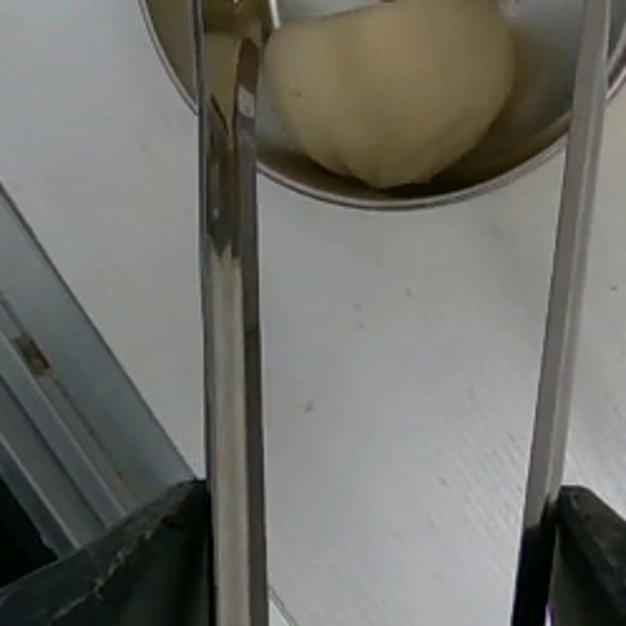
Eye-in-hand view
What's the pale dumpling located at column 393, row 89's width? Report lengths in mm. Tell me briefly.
38 millimeters or so.
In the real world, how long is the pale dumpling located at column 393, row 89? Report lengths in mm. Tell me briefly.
Estimated 54 millimeters.
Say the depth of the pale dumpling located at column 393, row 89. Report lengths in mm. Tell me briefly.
210 millimeters, roughly.
